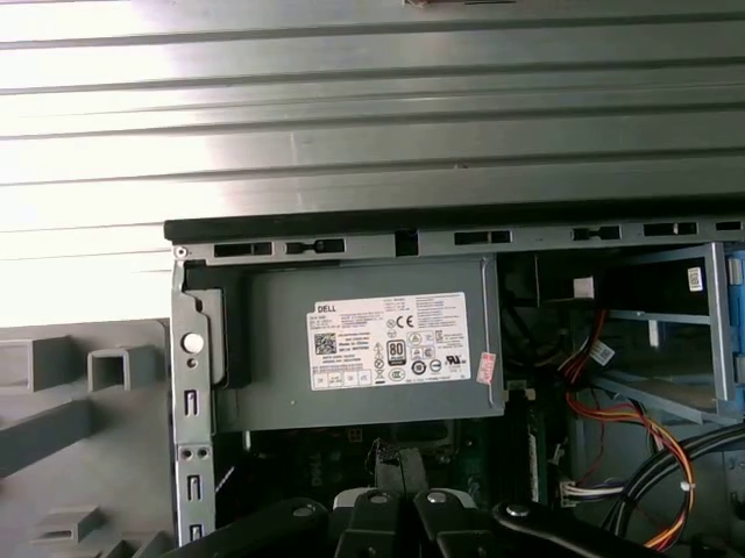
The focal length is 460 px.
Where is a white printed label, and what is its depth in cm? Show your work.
Pixel: (391, 340)
Edges: (308, 347), (467, 336)
Apparent size = sqrt((467 - 308)^2 + (347 - 336)^2) = 159 px
Physical size: about 7.7 cm
Distance from the camera = focal length * physical size / apparent size = 460 * 7.7 / 159 = 22.3 cm
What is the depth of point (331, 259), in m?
0.214
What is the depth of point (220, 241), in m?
0.212
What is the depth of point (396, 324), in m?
0.223
